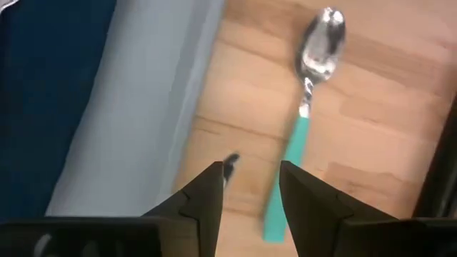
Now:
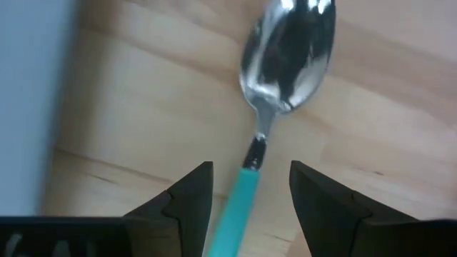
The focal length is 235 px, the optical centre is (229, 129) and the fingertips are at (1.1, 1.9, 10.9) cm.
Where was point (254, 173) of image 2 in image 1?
[306, 120]
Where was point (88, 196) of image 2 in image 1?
[199, 145]
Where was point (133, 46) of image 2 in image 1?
[233, 47]
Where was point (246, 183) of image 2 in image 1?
[303, 126]
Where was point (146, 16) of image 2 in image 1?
[240, 29]
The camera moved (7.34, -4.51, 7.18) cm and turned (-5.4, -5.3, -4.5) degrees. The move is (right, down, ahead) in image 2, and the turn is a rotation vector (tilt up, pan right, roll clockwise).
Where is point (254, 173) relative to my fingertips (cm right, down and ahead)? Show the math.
In image 1: (306, 120)
Lens distortion: small
Without the rotation = (306, 120) rotated by (5.4, 5.3, 4.5) degrees = (333, 104)
Shift in x = 333 - 254 = 79 px
Pixels from centre = 333 - 229 = 104 px
Depth = (focal length * move right - pixels from centre * move ahead) / shift = (235 * 7.34 - 104 * 7.18) / 79 = (1724.9 - 746.72) / 79 = 978.18 / 79 = 12.4 cm
Right of the camera = (x - centre x) * depth / focal length = (254 - 229) * 12.4 / 235 = 1.3 cm
Down from the camera = (y - centre y) * depth / focal length = (173 - 129) * 12.4 / 235 = 2.3 cm
From the fingertips = (right, down, depth) - fingertips = (1.3, 2.3, 12.4) - (1.1, 1.9, 10.9) = (0.2, 0.4, 1.5) cm
If I closed now, would that point be between the fingertips? maybe
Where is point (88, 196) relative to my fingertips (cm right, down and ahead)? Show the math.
In image 1: (199, 145)
Lens distortion: small
Without the rotation = (199, 145) rotated by (5.4, 5.3, 4.5) degrees = (221, 121)
Shift in x = 221 - 88 = 133 px
Pixels from centre = 221 - 229 = -8 px
Depth = (focal length * move right - pixels from centre * move ahead) / shift = (235 * 7.34 - (-8) * 7.18) / 133 = (1724.9 - (-57.44)) / 133 = 1782.34 / 133 = 13.4 cm
Right of the camera: about -8.2 cm
Down from the camera: about 3.9 cm
From the fingertips = (right, down, depth) - fingertips = (-8.2, 3.9, 13.4) - (1.1, 1.9, 10.9) = (-9.3, 2.0, 2.5) cm
If I closed now, would that point be between the fingertips? no
